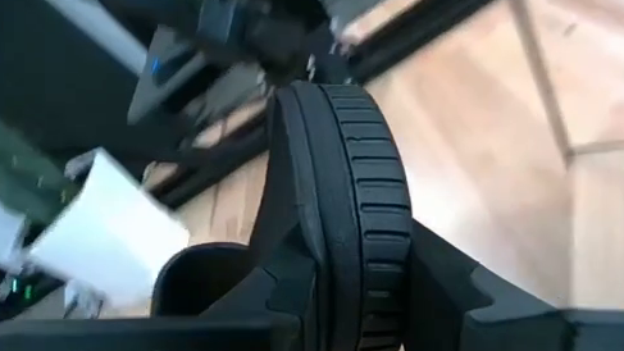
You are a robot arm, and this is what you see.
From the viewpoint of this photo, point [338, 176] is 9cm away.
From the lens, point [9, 36] is about 275cm away.
From the lens, point [36, 242] is about 41cm away.
